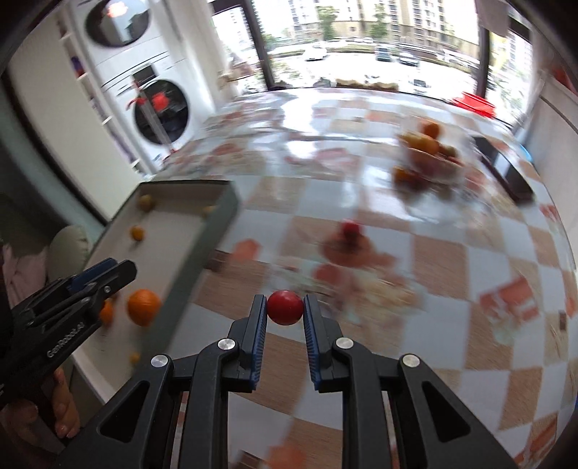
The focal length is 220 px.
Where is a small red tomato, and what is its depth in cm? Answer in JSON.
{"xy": [284, 305], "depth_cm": 11.3}
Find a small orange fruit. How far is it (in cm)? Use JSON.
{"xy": [143, 305], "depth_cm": 18.5}
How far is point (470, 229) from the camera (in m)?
0.18
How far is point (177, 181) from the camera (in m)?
0.29
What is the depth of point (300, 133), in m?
0.35
